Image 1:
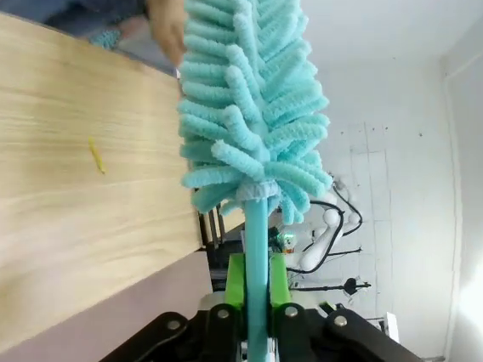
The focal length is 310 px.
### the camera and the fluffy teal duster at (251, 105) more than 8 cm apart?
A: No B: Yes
B

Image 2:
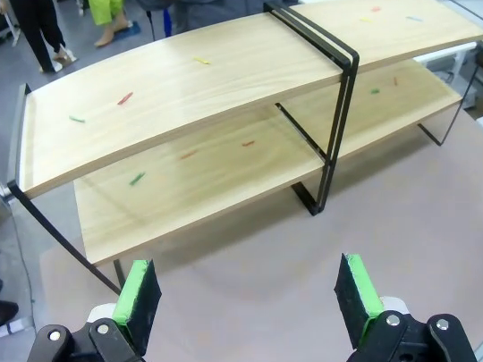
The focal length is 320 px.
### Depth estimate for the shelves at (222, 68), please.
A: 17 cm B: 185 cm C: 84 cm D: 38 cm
D

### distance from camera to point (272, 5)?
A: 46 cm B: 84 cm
A

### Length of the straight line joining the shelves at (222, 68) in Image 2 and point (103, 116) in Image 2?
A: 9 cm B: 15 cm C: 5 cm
B

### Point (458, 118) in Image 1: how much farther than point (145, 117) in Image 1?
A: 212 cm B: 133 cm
A

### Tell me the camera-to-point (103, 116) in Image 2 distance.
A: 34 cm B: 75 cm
A

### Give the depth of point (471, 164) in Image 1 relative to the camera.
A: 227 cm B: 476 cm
A

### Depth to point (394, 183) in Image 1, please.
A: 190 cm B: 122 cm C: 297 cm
C

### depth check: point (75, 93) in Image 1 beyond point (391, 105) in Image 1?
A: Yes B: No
B

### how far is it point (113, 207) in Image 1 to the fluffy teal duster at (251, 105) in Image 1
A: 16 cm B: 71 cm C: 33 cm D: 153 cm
A

